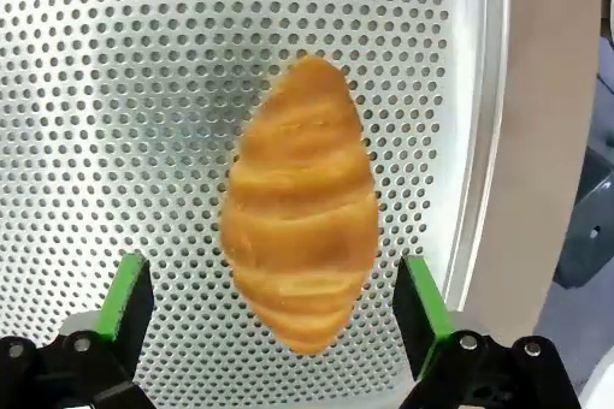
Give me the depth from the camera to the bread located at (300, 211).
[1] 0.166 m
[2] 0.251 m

1

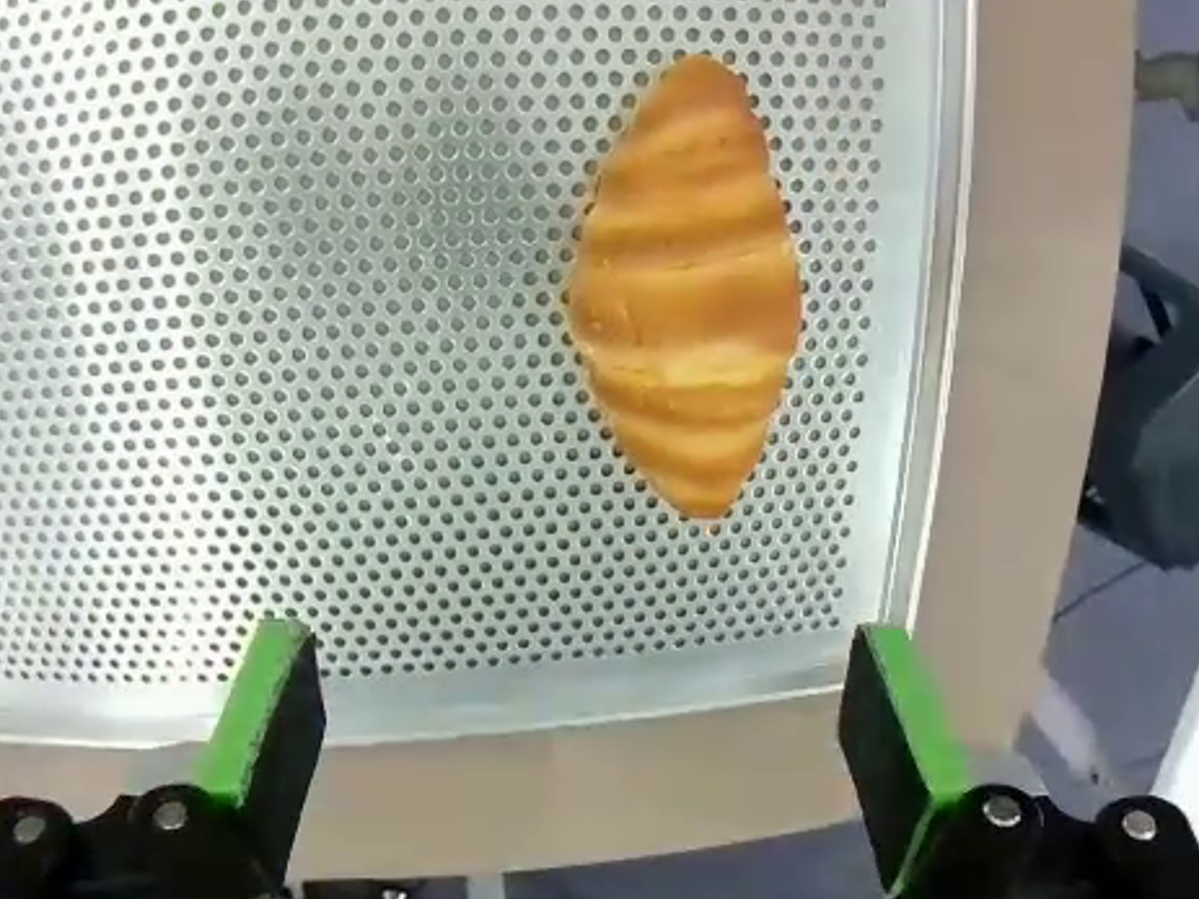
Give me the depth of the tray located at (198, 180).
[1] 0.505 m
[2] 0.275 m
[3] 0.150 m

2

